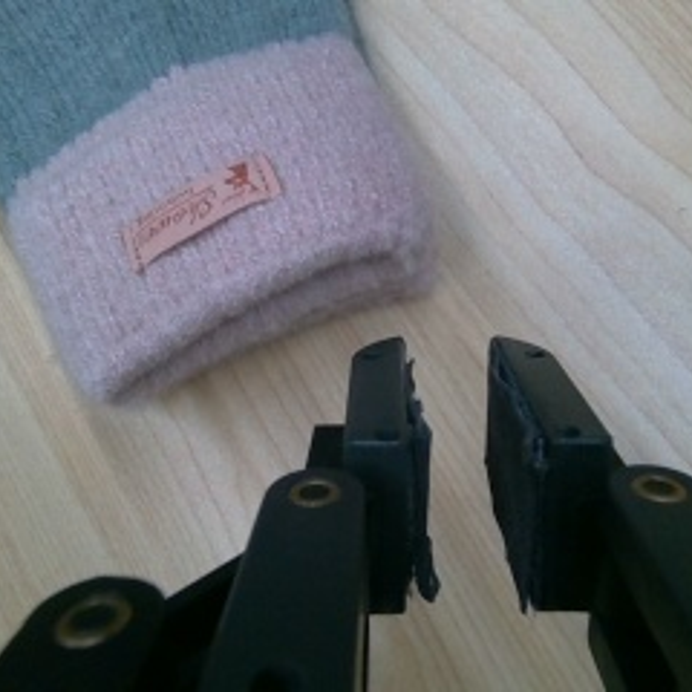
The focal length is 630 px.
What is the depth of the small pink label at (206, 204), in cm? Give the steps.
True size ≈ 3.3 cm
Opposite edges: (127, 249), (273, 167)
Size in the image = sqrt((273 - 127)^2 + (249 - 167)^2) = 167 px
Depth = focal length * true size / size in the image = 630 * 3.3 / 167 = 12.4 cm
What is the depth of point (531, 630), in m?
0.14
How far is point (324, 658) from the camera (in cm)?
4.8
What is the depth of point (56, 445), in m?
0.15
